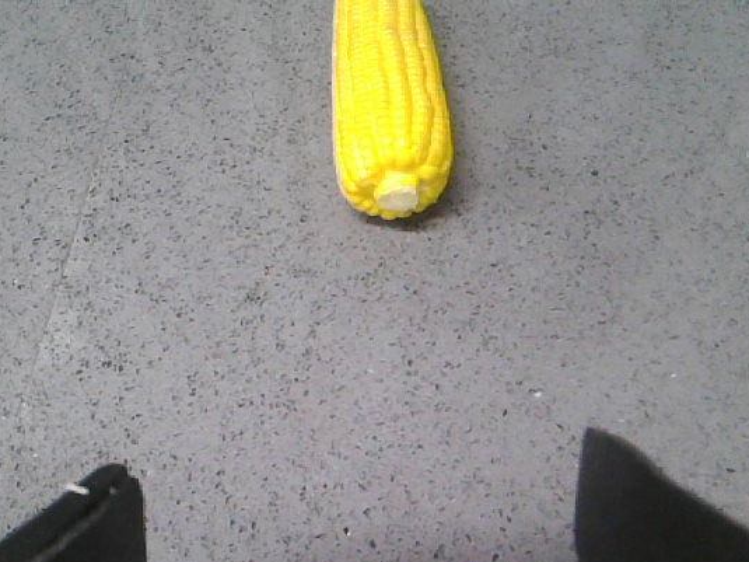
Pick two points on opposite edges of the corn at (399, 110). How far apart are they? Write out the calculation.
Physical size ≈ 5.2 cm
Edge pixels: (332, 110), (448, 110)
Size in the image = 448 − 332 = 116 px
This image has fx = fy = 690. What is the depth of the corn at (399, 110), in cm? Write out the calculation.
Depth = focal length × physical size / size in the image = 690 × 5.2 / 116 = 30.9 cm
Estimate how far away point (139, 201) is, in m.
0.32
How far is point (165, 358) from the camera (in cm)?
27.9
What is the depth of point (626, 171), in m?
0.32
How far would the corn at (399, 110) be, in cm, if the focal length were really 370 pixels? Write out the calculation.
Depth = focal length × physical size / size in the image = 370 × 5.2 / 116 = 16.6 cm
